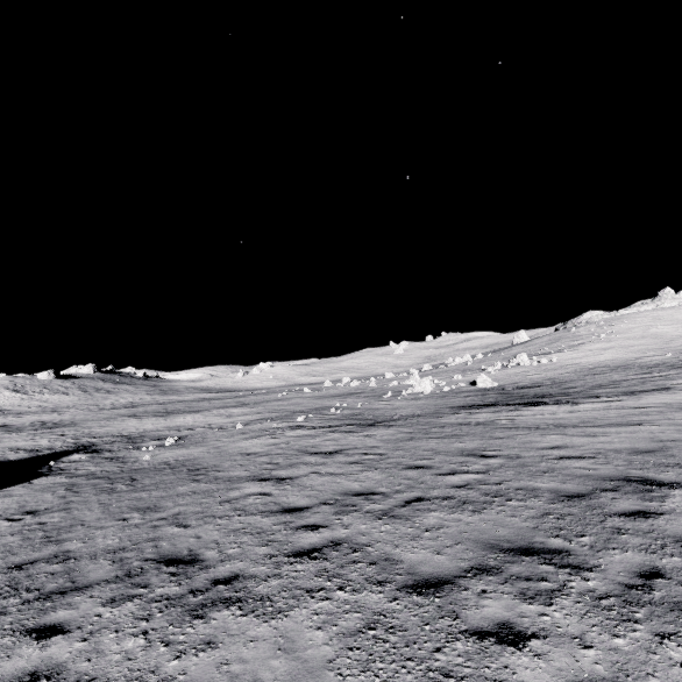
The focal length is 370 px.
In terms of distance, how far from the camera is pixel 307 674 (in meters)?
3.69

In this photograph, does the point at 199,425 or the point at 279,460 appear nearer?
the point at 279,460

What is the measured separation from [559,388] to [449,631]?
1057 inches

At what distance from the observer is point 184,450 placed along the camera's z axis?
18.6 m

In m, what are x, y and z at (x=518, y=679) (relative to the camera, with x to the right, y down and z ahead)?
(1.63, 3.12, 3.39)

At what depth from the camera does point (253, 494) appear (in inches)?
390

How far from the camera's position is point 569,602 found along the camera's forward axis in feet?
14.2

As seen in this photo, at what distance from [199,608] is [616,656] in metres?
4.84

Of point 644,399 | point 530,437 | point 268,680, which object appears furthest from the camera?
point 644,399

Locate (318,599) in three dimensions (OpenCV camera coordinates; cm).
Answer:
(-30, 346, 488)

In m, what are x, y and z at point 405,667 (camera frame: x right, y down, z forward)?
(0.64, 3.26, 3.65)

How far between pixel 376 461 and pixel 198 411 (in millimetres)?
30649

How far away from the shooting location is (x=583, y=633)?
3836 millimetres

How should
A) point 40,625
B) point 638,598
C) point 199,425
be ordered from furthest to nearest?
point 199,425, point 40,625, point 638,598

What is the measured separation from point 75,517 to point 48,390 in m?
76.4

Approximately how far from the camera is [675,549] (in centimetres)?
515

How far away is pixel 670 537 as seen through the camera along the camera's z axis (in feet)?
18.0

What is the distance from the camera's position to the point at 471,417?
1830cm

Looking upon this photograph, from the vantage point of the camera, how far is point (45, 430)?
32.2 metres

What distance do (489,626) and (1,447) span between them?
31886mm

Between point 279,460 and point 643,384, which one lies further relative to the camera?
point 643,384

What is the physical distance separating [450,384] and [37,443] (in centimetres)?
3528

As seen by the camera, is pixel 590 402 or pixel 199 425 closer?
pixel 590 402
